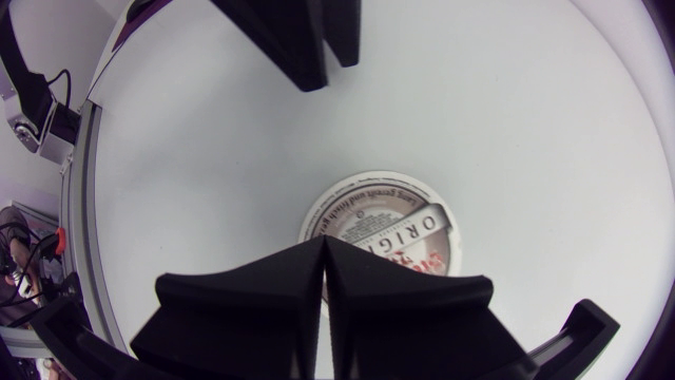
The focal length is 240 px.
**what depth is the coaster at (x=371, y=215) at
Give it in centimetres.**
14.1 centimetres.

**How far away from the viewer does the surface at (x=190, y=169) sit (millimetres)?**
176 millimetres.

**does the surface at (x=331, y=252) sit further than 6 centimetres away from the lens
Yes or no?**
Yes.

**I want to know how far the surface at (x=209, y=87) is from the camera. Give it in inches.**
7.8 inches.

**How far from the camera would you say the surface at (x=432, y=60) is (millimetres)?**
164 millimetres.

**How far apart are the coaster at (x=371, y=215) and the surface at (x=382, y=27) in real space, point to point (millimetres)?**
164 millimetres.

